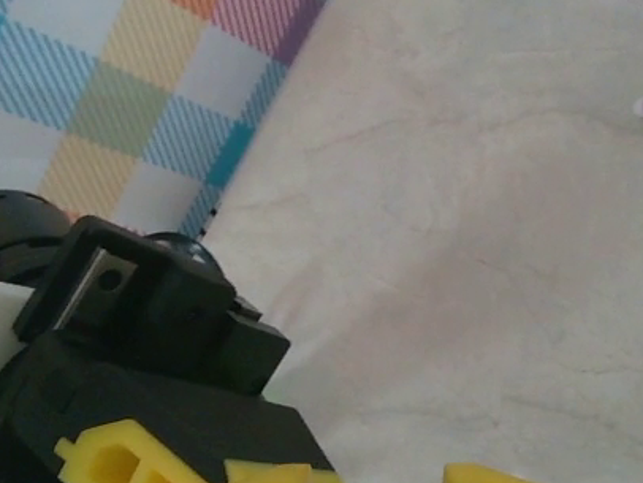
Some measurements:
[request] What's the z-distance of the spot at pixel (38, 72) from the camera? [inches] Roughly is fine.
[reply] 25 inches
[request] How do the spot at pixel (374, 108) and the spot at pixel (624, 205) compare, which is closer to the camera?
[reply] the spot at pixel (624, 205)
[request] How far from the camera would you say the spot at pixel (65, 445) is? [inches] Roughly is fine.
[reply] 5 inches
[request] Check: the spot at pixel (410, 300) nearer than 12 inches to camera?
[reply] no
